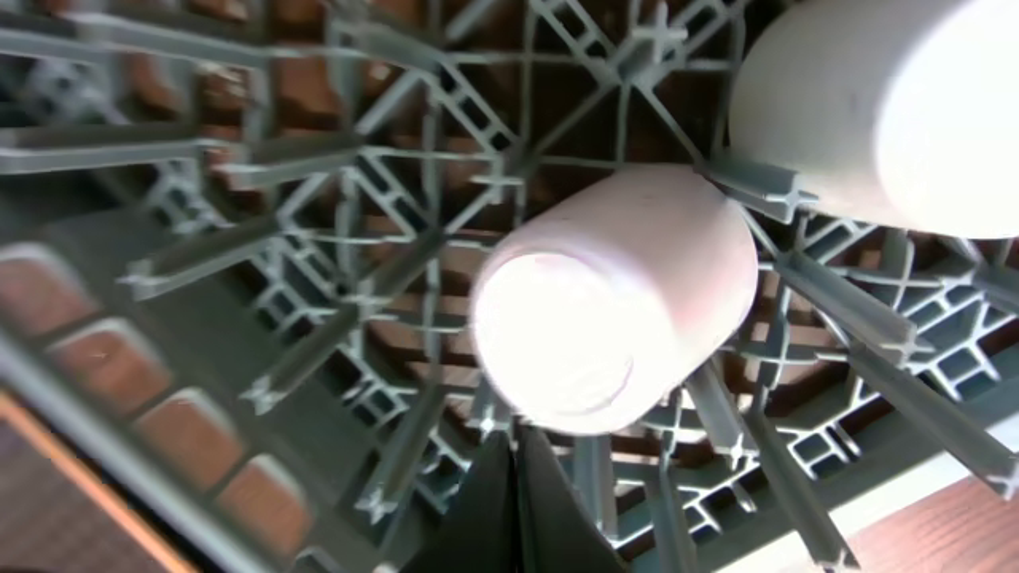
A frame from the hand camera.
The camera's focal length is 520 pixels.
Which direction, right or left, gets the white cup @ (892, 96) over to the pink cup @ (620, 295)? Left
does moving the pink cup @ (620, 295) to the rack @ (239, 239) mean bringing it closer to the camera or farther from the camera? Farther
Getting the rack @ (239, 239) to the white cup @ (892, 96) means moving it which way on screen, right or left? Right
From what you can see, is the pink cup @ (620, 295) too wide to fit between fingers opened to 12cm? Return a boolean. False
